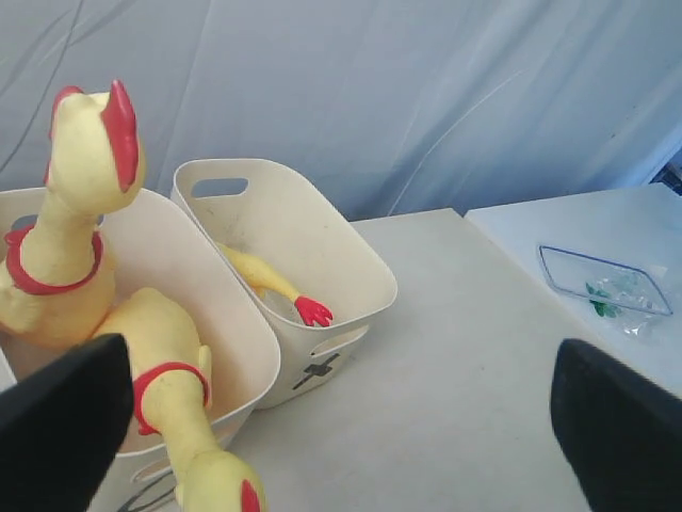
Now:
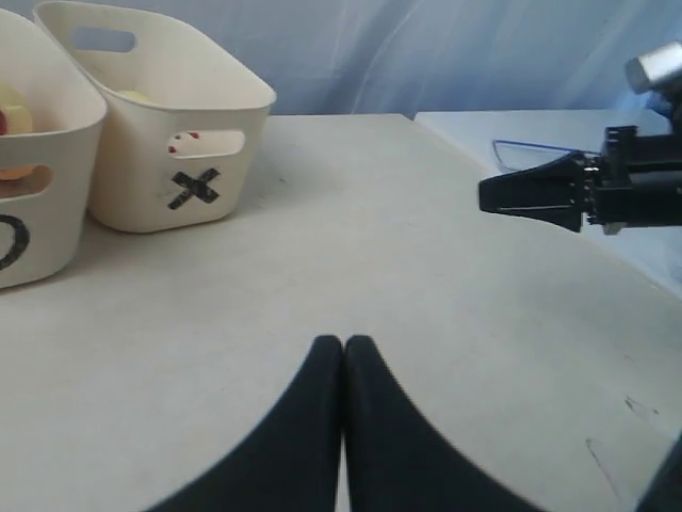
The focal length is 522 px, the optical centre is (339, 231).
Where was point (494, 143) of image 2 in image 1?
[541, 249]
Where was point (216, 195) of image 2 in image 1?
[330, 369]
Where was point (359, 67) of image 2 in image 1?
[416, 161]
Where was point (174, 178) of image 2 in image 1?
[305, 369]
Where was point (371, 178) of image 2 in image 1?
[439, 304]
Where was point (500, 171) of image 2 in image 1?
[549, 286]
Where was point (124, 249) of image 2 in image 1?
[247, 431]
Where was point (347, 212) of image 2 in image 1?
[427, 355]
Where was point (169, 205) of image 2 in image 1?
[294, 387]
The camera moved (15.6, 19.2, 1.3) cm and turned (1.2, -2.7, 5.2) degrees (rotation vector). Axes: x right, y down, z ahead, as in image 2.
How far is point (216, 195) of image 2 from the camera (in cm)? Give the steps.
Same point in image 1: (330, 369)
Lens distortion: small
With the camera's turn undone = (330, 369) rotated by (-1.2, 2.7, -5.2) degrees = (368, 380)
Parallax in y = 380 - 195 = 185 px
Pixels from centre = 380 - 231 = 149 px
Depth = (focal length × move down - pixels from centre × move ahead) / parallax = (522 × 19.2 - 149 × 1.3) / 185 = (10022.4 - 193.7) / 185 = 9828.7 / 185 = 53.1 cm
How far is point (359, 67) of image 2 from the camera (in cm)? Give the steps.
Same point in image 1: (416, 161)
Lens distortion: small
With the camera's turn undone = (416, 161) rotated by (-1.2, 2.7, -5.2) degrees = (435, 164)
Parallax in y = 164 - 67 = 97 px
Pixels from centre = 164 - 231 = -67 px
Depth = (focal length × move down - pixels from centre × move ahead) / parallax = (522 × 19.2 - (-67) × 1.3) / 97 = (10022.4 - (-87.1)) / 97 = 10109.5 / 97 = 104.2 cm
